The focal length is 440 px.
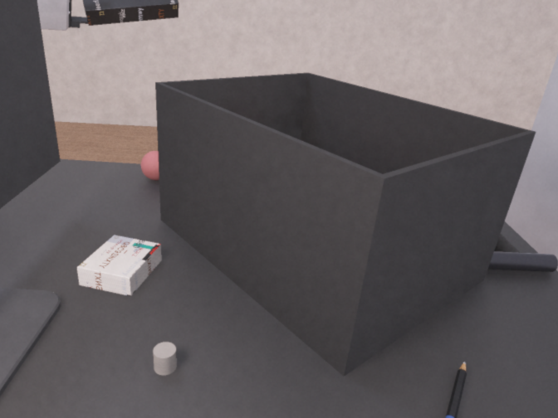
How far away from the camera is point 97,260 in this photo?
0.553 m

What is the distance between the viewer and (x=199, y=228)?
62.0cm

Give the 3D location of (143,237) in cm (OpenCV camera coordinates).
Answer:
(-20.5, 4.3, 66.4)

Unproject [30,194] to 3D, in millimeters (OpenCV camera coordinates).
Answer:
(-431, -25, 759)

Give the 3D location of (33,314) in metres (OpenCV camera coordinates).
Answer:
(-0.269, 0.116, 0.481)

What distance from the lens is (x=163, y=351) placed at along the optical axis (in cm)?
43.3

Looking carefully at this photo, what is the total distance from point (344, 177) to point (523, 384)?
30.0 centimetres

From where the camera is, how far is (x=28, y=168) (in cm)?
56.7

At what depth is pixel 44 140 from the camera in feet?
1.975

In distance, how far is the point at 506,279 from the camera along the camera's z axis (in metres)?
0.644

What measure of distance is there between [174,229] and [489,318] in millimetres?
457

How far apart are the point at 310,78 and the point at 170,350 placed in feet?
1.778

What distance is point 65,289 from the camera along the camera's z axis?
54.1cm

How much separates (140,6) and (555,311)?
0.897 meters

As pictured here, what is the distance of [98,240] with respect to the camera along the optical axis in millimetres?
647

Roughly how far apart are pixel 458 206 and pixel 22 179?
524 mm

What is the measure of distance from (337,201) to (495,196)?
24.6 centimetres

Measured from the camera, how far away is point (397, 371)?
1.530ft
